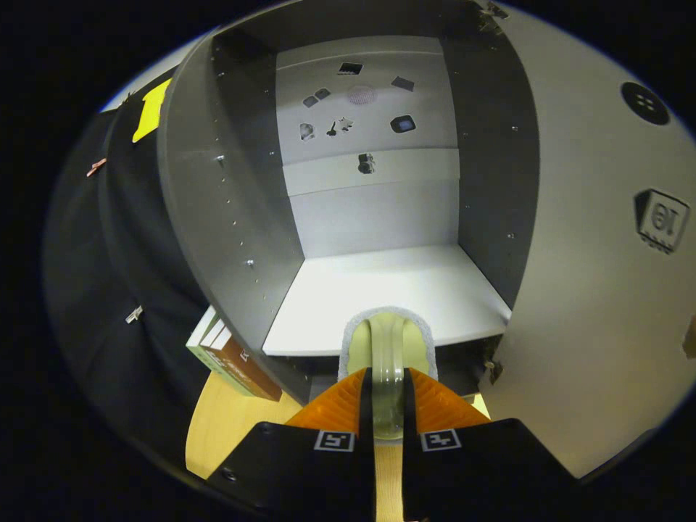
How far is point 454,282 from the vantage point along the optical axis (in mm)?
358

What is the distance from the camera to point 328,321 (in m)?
0.326

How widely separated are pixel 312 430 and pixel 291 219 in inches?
17.20

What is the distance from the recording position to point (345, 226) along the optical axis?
47.7 centimetres

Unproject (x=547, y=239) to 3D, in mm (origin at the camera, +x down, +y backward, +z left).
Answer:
(-28, -173, -193)

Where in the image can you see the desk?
(225, 424)

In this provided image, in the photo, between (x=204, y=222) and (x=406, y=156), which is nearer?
(x=204, y=222)

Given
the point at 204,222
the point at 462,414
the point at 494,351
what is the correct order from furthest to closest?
1. the point at 494,351
2. the point at 204,222
3. the point at 462,414

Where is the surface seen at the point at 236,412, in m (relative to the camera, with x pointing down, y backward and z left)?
(0.473, -0.480, 0.343)

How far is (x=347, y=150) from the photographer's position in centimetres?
39.9

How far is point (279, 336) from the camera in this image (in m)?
0.308

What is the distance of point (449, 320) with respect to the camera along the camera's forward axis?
285mm

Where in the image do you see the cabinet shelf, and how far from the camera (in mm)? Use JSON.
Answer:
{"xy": [384, 289], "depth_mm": 375}

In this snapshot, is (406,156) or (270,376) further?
(406,156)

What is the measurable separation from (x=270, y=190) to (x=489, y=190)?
349 millimetres

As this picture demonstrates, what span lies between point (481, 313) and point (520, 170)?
0.224 meters

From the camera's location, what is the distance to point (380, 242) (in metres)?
0.491

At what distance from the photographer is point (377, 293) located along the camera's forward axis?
1.208 ft

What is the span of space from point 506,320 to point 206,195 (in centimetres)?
41.2
